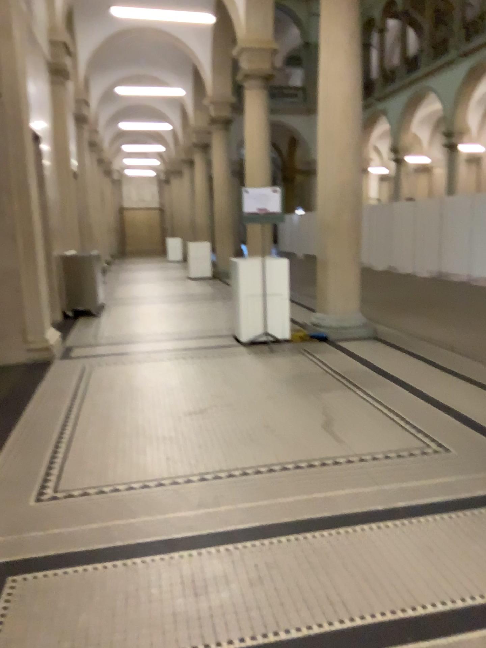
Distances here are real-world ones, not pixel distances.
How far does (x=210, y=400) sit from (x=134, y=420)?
66cm

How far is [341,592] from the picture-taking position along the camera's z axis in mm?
2021

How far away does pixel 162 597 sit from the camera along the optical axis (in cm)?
204

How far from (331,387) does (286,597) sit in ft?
8.49

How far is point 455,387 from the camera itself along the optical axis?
14.3 ft

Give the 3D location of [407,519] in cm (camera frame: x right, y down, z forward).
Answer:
(77, 93, 251)

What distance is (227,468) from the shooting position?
121 inches

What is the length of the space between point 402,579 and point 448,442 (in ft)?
4.69

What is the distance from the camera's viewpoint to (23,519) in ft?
8.59

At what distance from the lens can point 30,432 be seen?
3725 millimetres

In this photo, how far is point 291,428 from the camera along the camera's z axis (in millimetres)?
3645

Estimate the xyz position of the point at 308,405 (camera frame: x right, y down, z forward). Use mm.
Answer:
(498, 637, 4082)

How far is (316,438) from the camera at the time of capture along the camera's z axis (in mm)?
3471

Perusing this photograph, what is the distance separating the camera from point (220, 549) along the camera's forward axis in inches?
91.6

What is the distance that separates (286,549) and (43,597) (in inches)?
39.2

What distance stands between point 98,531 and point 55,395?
7.36ft

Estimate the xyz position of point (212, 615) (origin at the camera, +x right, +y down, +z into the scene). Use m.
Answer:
(-0.11, 1.07, 1.94)
